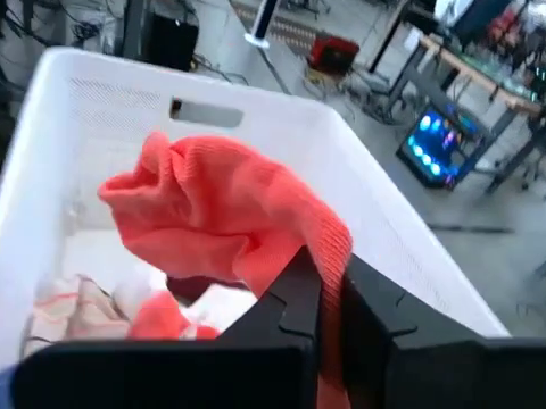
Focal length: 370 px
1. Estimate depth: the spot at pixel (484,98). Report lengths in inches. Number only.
110.2
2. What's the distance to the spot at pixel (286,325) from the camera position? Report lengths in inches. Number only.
2.4
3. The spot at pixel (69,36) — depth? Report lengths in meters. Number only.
2.137
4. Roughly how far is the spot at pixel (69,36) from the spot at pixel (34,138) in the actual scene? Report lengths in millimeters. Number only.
2329
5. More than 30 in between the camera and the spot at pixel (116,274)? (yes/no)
no
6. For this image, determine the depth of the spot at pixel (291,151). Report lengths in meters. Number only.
0.451
